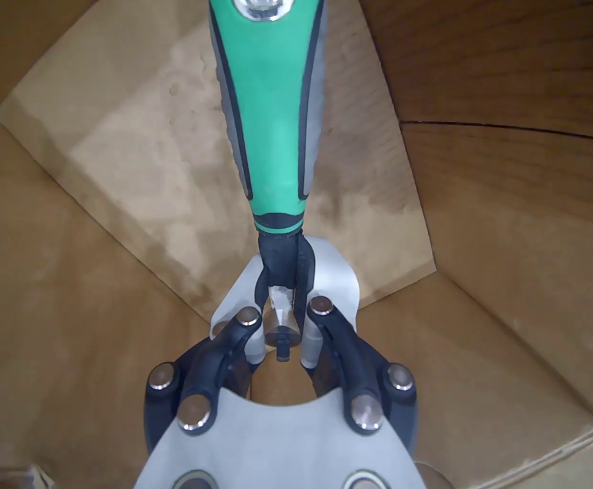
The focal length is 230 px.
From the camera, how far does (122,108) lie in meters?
0.130

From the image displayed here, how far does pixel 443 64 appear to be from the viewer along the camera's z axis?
0.098m

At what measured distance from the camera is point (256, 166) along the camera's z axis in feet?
0.233

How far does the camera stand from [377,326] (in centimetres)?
22.8

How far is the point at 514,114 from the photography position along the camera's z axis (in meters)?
0.081

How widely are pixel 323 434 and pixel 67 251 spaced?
166 mm

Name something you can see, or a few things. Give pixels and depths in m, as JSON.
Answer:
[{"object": "brown box floor", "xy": [136, 133], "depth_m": 0.138}]

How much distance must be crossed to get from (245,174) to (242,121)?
0.017 metres

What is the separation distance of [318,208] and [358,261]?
0.216 ft

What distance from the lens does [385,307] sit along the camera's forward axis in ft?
0.779

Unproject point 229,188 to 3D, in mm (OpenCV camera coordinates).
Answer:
(-49, -37, 163)

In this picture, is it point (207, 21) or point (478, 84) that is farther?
point (207, 21)

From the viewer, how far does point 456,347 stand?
0.617 feet

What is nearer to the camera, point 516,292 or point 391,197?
point 516,292

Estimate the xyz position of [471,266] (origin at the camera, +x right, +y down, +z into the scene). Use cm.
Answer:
(12.3, 1.6, 16.3)

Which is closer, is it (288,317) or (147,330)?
(288,317)

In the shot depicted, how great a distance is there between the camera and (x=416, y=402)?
0.065 metres

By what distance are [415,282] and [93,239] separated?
0.277 meters
